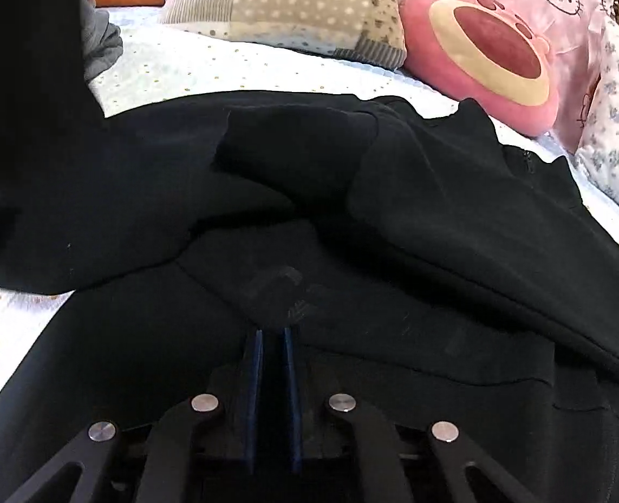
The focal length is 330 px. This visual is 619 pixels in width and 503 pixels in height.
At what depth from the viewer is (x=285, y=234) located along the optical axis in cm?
15.0

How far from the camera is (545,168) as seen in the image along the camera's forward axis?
12.41 inches

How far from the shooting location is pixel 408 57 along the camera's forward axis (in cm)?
48.2

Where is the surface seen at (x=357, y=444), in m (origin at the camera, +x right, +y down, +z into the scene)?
(0.011, 0.041, 0.063)

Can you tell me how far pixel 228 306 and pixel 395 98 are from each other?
0.272 m

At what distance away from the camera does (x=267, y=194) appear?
14.3cm

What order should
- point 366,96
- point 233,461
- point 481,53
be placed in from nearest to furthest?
point 233,461, point 366,96, point 481,53

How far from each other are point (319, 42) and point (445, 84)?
21.6 centimetres

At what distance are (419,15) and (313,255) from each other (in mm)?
522

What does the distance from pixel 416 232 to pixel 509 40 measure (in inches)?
20.65

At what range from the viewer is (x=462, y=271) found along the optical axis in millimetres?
130

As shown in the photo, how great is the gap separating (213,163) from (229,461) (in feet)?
0.399

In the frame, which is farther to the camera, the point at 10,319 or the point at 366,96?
the point at 366,96

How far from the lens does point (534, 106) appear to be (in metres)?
0.427

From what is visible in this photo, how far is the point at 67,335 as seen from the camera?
0.329ft

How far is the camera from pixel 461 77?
0.442 m

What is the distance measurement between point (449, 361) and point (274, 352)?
75 millimetres

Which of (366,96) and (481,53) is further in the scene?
(481,53)

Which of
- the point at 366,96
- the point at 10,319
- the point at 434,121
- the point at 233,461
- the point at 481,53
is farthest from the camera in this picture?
the point at 481,53

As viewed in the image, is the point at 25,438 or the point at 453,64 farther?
the point at 453,64

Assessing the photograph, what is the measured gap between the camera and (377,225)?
13.2 cm

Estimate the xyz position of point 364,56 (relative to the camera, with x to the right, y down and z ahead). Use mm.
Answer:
(93, -306, 456)

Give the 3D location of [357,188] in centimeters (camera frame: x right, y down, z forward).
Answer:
(2.0, -2.6, 13.4)
